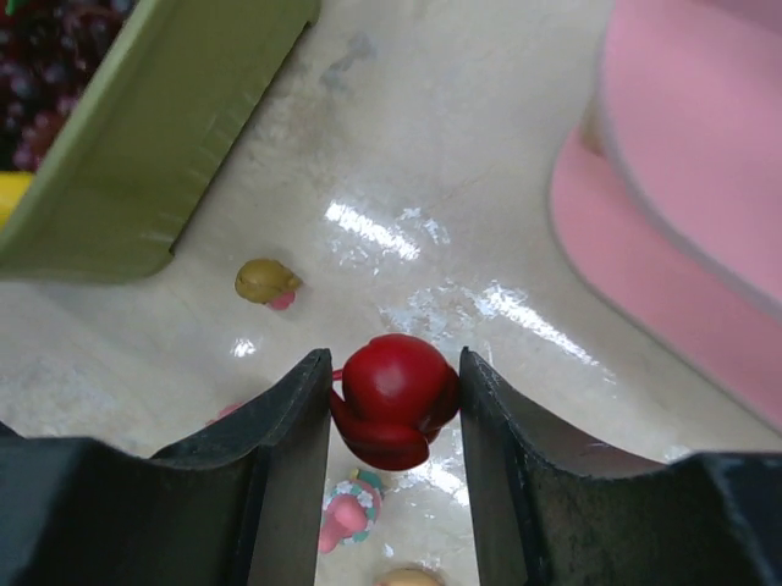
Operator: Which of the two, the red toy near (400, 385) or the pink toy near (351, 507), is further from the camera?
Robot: The pink toy
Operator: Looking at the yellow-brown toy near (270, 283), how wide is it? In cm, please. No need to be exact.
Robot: 3 centimetres
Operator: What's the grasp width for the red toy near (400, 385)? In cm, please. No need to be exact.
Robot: 4 centimetres
